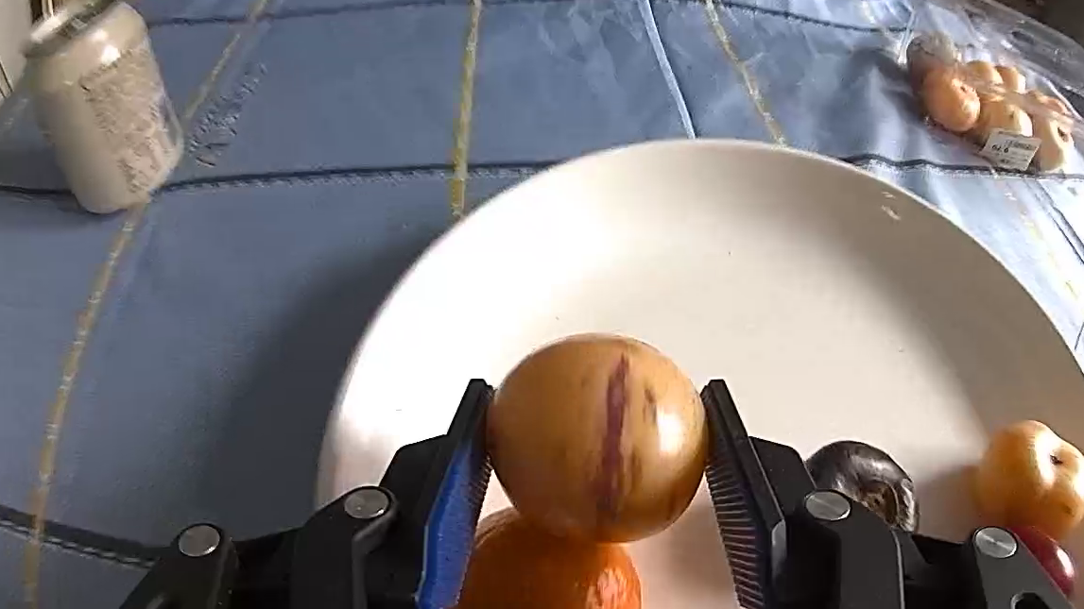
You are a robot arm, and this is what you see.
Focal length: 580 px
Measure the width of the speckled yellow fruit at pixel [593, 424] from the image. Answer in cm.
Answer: 4.0
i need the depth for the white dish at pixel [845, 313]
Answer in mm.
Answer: 208
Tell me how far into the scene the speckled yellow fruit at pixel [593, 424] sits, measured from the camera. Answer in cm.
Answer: 9.4
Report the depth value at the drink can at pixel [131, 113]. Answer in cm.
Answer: 18.2
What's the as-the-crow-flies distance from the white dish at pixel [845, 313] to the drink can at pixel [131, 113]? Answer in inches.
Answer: 12.0
